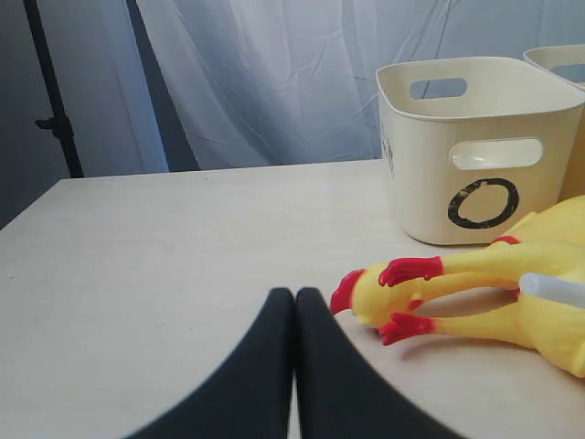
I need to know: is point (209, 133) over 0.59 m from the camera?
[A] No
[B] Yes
B

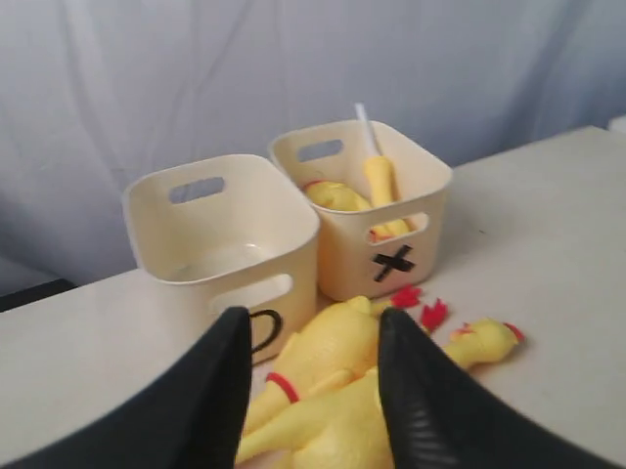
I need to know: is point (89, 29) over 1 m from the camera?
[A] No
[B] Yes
A

